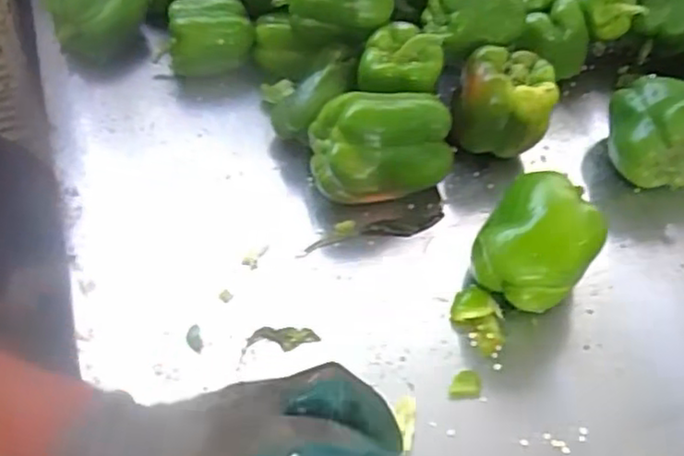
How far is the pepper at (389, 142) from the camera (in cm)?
60.9
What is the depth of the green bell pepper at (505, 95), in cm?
66.1
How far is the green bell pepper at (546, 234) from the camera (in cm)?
55.5
